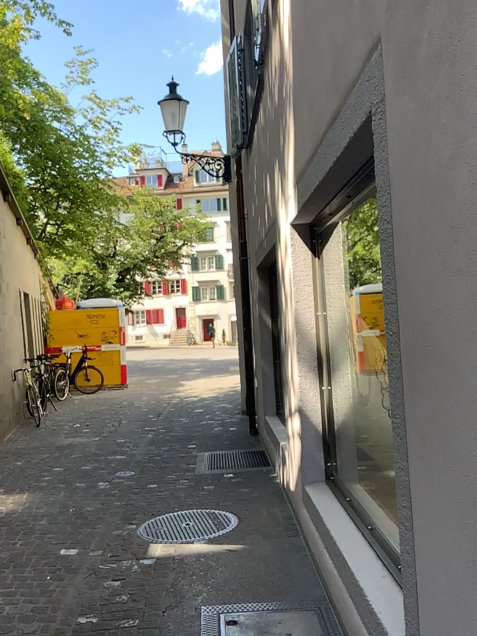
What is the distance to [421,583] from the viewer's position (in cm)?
186

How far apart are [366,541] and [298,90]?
2.45 meters

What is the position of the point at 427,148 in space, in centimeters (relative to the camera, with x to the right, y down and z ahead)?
(44, -39, 161)

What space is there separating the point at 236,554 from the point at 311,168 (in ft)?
7.93

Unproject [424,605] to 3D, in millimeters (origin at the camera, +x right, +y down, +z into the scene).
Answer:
(482, 746, 1838)

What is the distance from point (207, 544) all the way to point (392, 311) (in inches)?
117

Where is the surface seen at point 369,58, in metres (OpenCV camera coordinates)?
(0.40, -0.78, 2.08)

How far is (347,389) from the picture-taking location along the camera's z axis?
14.3 feet

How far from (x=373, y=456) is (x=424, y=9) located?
8.30 feet

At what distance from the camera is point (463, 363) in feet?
4.80

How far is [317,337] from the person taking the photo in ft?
16.4

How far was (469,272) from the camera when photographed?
4.59ft

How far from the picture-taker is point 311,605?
11.4 feet

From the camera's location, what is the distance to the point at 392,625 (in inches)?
86.5

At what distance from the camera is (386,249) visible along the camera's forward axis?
212 centimetres

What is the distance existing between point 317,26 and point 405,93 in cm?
145

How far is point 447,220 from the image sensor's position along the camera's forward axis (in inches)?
59.6
